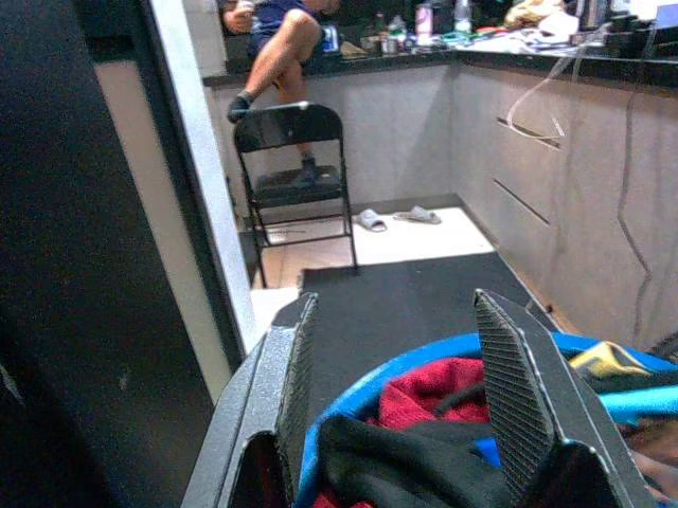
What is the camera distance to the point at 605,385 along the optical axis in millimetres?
232

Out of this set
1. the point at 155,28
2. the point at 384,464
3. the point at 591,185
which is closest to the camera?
the point at 384,464

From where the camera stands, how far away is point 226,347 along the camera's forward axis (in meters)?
1.048

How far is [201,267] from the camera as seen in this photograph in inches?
36.99

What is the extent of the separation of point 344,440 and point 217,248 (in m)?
0.828

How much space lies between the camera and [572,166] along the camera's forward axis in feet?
3.743

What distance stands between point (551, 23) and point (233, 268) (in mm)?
1506

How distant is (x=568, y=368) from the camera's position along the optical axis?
76 millimetres

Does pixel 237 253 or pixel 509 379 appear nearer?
pixel 509 379

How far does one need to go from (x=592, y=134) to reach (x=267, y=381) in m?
1.185

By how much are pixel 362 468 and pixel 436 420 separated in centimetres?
4.4

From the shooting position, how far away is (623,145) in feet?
3.094

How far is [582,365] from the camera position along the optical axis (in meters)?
0.245

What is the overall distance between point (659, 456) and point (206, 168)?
924 millimetres

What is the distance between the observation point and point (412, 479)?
7.49 inches

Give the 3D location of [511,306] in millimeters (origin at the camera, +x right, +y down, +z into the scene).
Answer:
(35, 11, 91)

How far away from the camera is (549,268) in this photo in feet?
4.312

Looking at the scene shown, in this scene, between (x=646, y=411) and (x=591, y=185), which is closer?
(x=646, y=411)

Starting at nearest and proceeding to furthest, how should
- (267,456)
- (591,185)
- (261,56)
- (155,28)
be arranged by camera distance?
(267,456)
(155,28)
(591,185)
(261,56)

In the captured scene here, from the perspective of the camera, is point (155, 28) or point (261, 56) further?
point (261, 56)

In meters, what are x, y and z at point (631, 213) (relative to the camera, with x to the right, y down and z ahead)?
(0.624, -0.086, 0.937)

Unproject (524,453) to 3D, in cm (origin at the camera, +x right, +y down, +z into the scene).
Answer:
(3.2, 3.5, 7.6)

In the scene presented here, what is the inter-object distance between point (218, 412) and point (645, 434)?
0.233 meters
